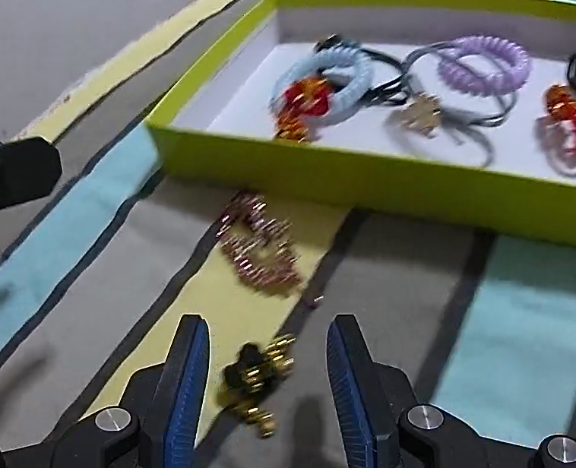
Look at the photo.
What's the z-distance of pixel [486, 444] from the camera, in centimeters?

7.6

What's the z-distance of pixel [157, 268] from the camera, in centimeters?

18.8

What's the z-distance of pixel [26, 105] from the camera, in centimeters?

110.5

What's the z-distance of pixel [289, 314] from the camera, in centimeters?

16.1

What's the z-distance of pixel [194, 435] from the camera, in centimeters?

9.1

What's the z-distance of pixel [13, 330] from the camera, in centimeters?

17.9

